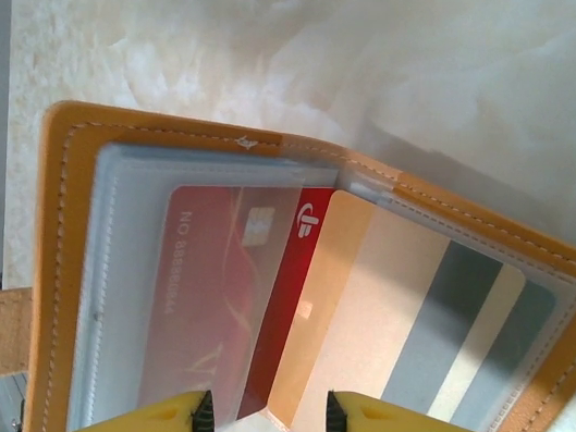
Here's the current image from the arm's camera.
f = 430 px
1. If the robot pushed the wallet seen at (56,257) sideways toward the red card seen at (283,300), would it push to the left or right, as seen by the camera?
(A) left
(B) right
(B) right
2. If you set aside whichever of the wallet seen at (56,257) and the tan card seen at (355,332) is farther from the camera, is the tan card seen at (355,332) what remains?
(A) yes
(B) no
(B) no
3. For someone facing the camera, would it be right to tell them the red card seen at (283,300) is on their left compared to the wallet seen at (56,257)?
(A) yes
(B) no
(A) yes
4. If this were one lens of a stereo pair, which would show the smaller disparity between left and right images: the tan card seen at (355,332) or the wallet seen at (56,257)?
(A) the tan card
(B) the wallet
(A) the tan card
